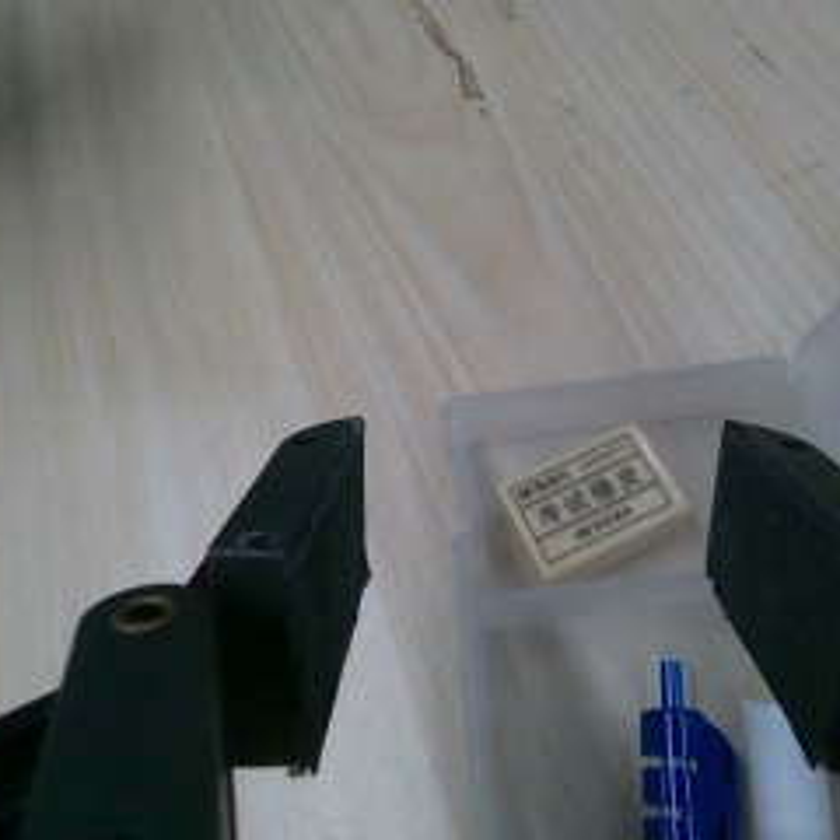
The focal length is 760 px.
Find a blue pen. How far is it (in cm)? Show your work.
Location: (677, 750)
Edges: (642, 747), (729, 747)
Size in the image = 729 - 642 = 87 px
Physical size ~ 1.5 cm
Distance from the camera = focal length * physical size / size in the image = 760 * 1.5 / 87 = 13.1 cm
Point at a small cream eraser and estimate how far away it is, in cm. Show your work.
Location: (593, 502)
Edges: (522, 541), (663, 470)
Size in the image = sqrt((663 - 522)**2 + (541 - 470)**2) = 158 px
Physical size ~ 3.1 cm
Distance from the camera = focal length * physical size / size in the image = 760 * 3.1 / 158 = 14.9 cm
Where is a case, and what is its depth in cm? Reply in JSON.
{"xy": [477, 421], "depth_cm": 17.4}
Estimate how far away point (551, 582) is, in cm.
14.7
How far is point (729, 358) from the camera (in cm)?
17.9
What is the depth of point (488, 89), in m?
0.231
